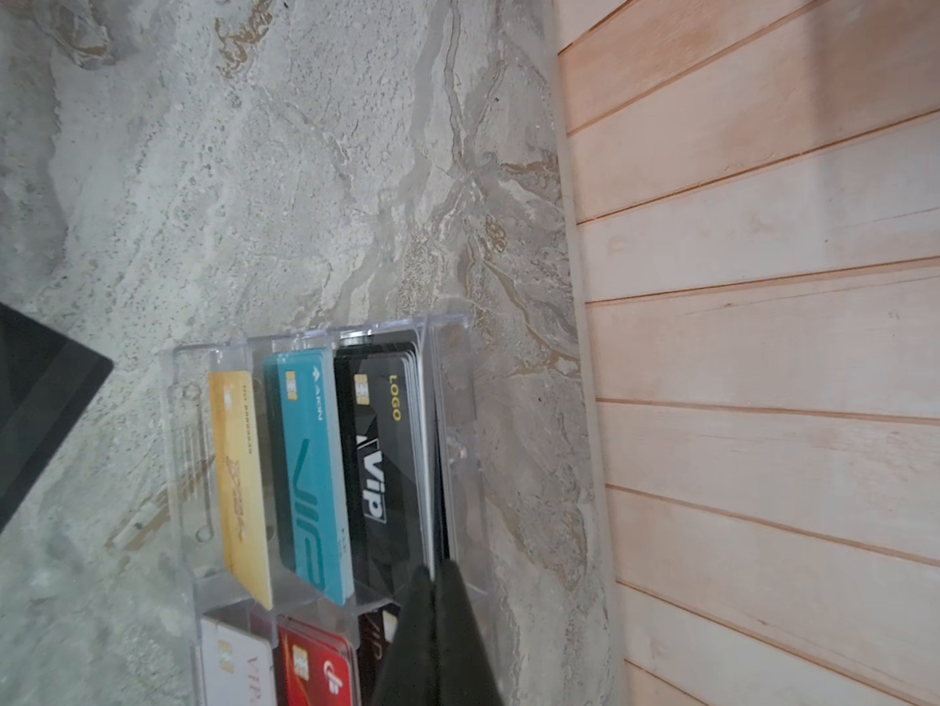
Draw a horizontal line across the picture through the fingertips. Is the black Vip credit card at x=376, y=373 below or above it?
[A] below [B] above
[B]
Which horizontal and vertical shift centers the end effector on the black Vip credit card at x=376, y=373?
18 mm left, 3 mm up
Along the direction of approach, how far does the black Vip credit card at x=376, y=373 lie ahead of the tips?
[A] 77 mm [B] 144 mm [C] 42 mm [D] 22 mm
[A]
